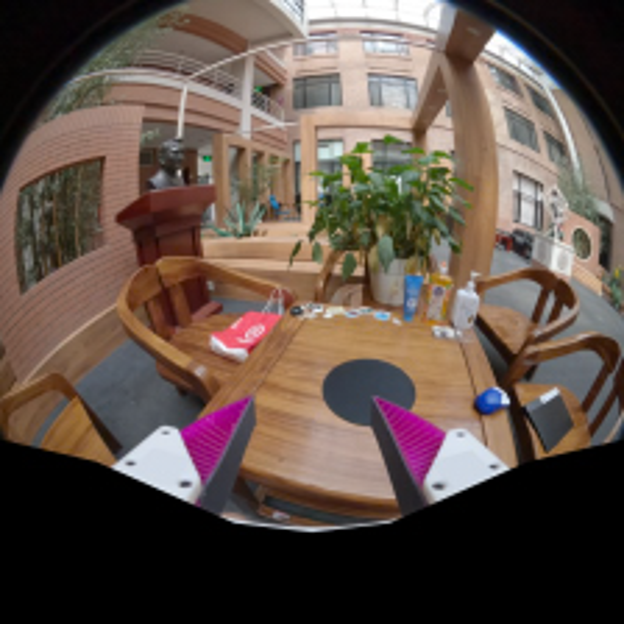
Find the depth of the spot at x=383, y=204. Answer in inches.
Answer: ~39.6 inches
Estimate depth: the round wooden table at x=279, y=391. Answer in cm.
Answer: ~52.2 centimeters
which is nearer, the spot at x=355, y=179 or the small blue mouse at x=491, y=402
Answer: the small blue mouse at x=491, y=402
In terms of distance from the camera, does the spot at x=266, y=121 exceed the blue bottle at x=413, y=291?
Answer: yes
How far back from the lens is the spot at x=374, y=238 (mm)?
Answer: ~1110 millimeters
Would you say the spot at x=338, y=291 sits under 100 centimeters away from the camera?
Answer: no
